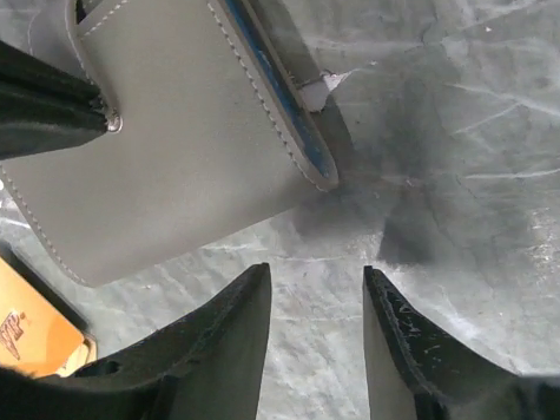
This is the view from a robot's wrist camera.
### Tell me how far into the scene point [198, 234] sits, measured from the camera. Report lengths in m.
Approx. 0.160 metres

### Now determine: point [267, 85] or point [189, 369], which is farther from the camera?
Point [267, 85]

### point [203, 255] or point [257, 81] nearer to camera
Point [257, 81]

